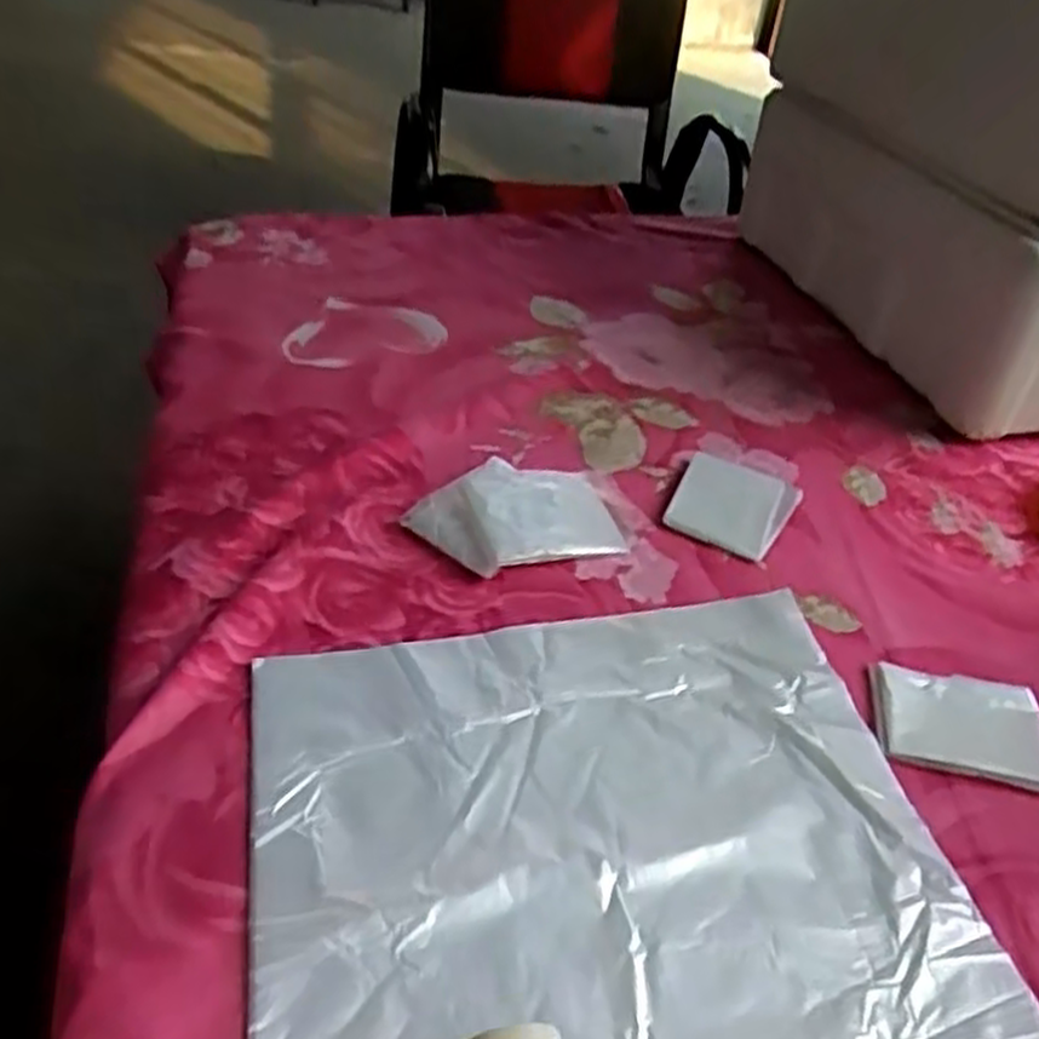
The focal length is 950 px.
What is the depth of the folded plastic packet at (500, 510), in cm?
58.4
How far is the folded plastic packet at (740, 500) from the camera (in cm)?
61.2
